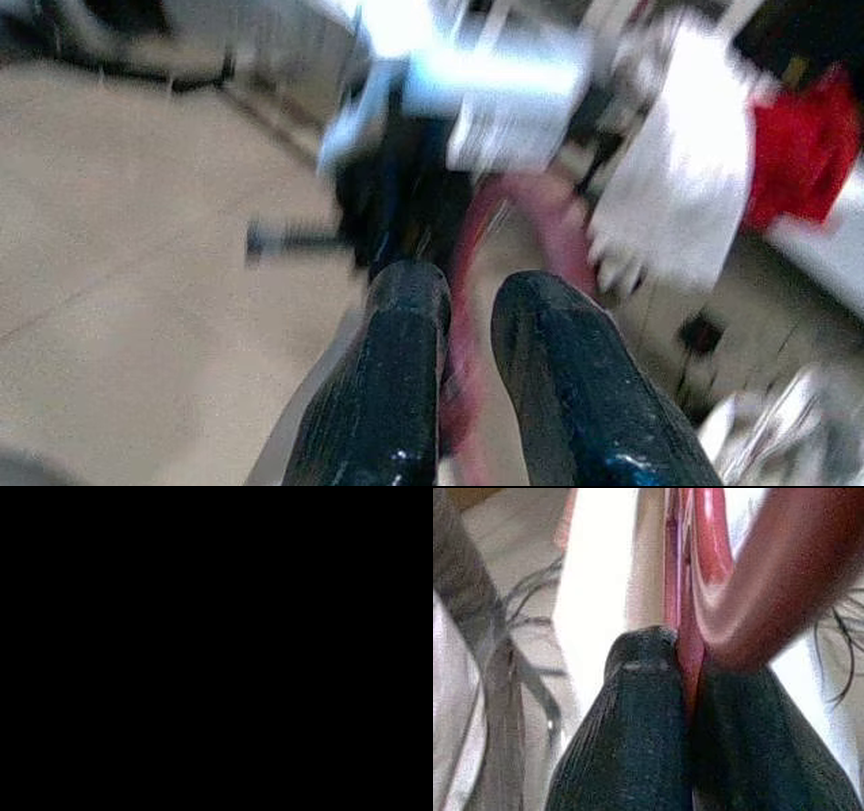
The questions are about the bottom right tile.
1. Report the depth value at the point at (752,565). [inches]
2.6
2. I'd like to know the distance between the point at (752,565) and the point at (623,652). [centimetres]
2.4
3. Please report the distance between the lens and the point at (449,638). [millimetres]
551
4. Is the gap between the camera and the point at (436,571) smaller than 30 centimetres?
Nope.
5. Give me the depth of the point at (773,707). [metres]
0.069
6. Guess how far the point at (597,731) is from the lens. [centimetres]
6.9
